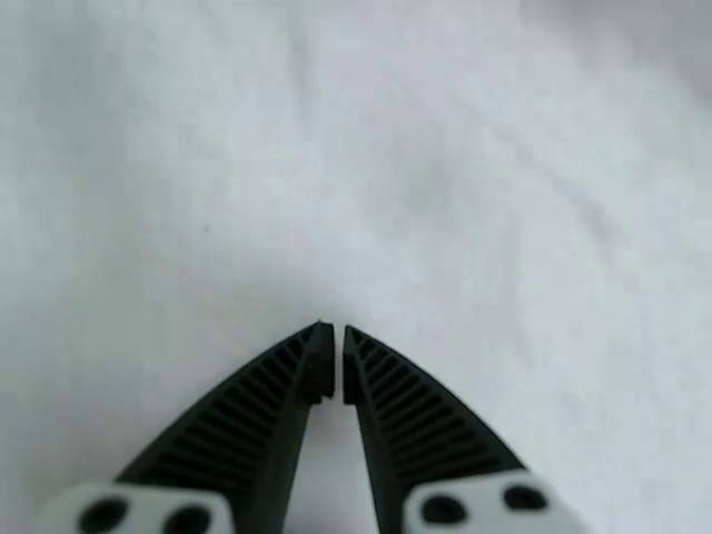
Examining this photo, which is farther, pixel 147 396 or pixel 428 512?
pixel 147 396

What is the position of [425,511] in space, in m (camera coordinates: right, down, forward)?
(0.010, 0.036, 0.075)

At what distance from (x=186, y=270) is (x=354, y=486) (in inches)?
2.89

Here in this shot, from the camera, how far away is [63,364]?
0.14m

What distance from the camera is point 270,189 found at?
137 mm

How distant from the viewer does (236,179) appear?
0.450 ft

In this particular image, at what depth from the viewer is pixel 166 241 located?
0.14m

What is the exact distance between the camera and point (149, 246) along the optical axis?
0.14 meters

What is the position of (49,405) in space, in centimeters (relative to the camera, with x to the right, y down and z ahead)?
(-8.8, 4.0, 14.4)

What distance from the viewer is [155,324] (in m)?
0.14

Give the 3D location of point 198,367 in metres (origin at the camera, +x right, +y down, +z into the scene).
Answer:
(-0.044, 0.028, 0.140)

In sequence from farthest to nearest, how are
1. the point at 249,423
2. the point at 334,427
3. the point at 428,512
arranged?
the point at 334,427 > the point at 249,423 > the point at 428,512

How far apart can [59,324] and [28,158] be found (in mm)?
48

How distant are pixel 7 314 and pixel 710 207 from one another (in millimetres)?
205

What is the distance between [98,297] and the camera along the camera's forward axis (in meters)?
0.14

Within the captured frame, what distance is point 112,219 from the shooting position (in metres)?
0.14

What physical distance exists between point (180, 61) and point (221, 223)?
0.148 ft

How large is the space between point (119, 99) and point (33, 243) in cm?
4.8

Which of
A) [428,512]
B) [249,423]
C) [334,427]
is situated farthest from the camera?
[334,427]

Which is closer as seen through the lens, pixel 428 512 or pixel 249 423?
pixel 428 512

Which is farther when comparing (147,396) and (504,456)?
(147,396)

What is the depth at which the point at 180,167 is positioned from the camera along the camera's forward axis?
0.14m

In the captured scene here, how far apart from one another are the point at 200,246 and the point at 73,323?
4.4 cm
